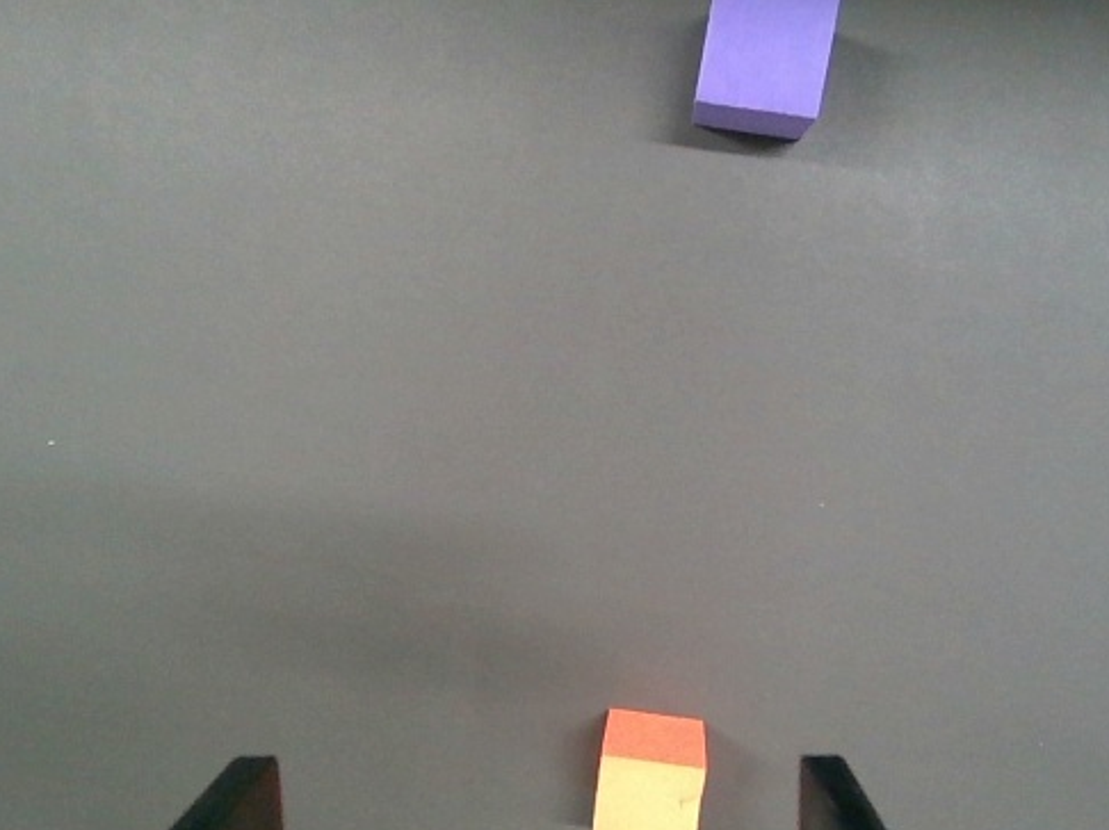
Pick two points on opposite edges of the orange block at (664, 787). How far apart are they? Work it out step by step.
Actual span ~ 6.0 cm
Edges: (598, 779), (702, 793)
Span in the image = sqrt((702 - 598)**2 + (793 - 779)**2) = 105 px
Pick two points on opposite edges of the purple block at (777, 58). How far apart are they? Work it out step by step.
Actual span ~ 6.1 cm
Edges: (704, 46), (827, 66)
Span in the image = sqrt((827 - 704)**2 + (66 - 46)**2) = 125 px
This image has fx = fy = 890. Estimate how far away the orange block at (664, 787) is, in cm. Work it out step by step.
Depth = focal length * actual span / span in the image = 890 * 6.0 / 105 = 50.9 cm
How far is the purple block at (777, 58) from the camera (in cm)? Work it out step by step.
Depth = focal length * actual span / span in the image = 890 * 6.1 / 125 = 43.4 cm
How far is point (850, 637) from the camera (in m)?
0.537
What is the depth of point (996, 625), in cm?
52.6
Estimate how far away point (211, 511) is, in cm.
56.6
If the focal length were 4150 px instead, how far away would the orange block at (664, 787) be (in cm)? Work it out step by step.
Depth = focal length * actual span / span in the image = 4150 * 6.0 / 105 = 237.1 cm
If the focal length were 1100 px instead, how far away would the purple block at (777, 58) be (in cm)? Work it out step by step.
Depth = focal length * actual span / span in the image = 1100 * 6.1 / 125 = 53.7 cm
